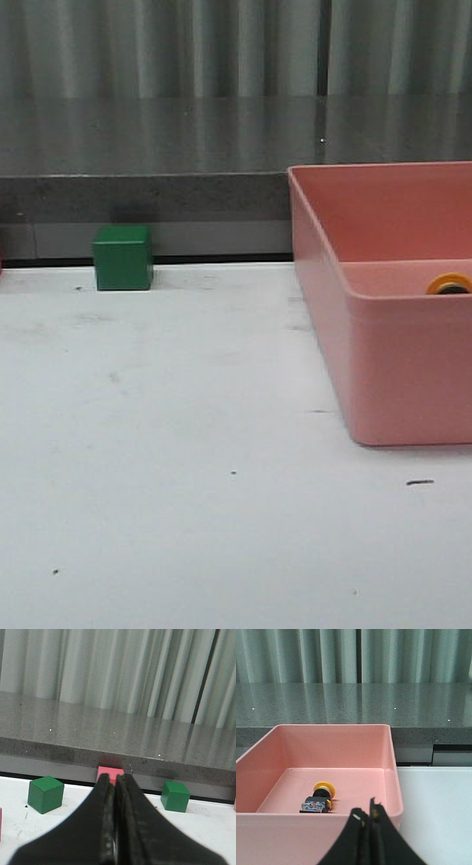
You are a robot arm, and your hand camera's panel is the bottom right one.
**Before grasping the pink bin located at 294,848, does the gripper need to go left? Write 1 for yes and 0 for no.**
1

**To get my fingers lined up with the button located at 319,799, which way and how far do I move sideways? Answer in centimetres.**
left: 7.4 centimetres

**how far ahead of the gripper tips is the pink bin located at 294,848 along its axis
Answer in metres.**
0.147 metres

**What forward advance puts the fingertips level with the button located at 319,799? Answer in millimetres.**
277 millimetres

